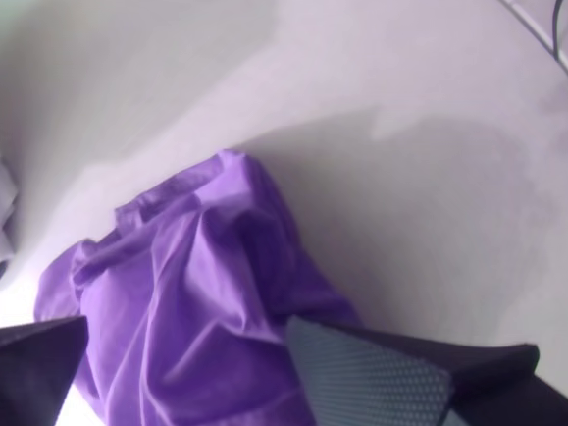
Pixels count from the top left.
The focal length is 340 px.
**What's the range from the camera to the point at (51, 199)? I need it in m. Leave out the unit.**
0.263

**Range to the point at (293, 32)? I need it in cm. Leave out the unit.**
23.6

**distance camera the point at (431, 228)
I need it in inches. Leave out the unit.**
8.2

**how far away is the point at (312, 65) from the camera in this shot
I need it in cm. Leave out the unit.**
23.2

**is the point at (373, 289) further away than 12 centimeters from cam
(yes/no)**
yes

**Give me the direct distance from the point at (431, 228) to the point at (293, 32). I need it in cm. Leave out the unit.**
16.9

